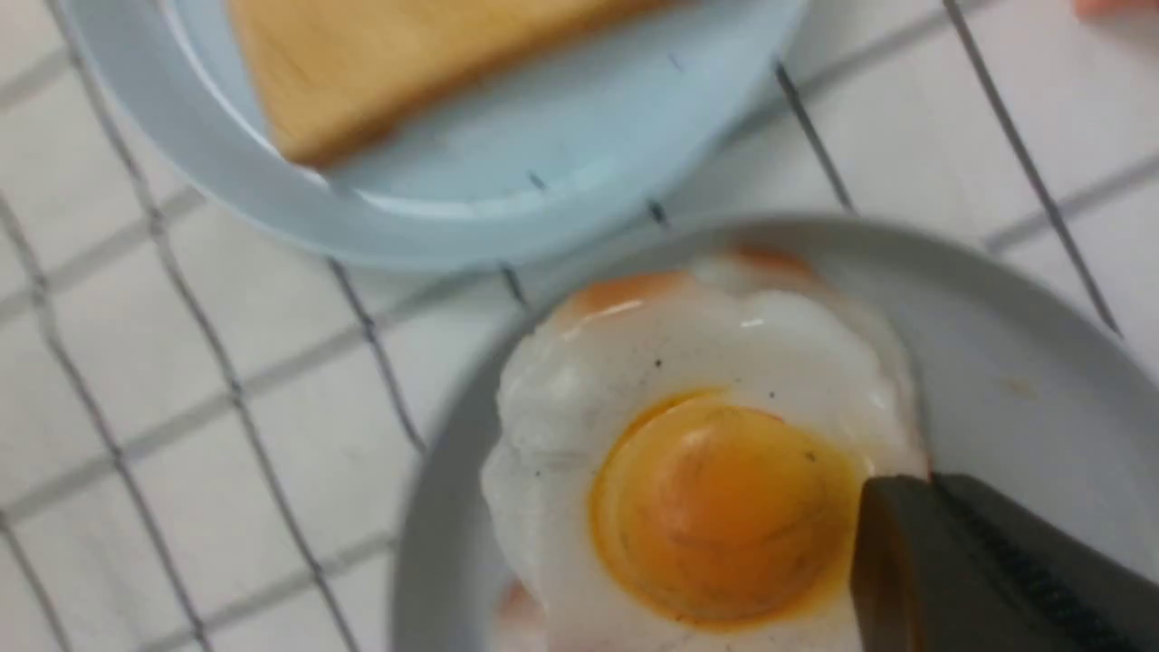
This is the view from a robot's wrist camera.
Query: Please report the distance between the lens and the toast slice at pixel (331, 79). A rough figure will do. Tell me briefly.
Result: 8 inches or so.
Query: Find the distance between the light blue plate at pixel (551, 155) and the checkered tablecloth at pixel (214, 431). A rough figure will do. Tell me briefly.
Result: Roughly 5 inches in a straight line.
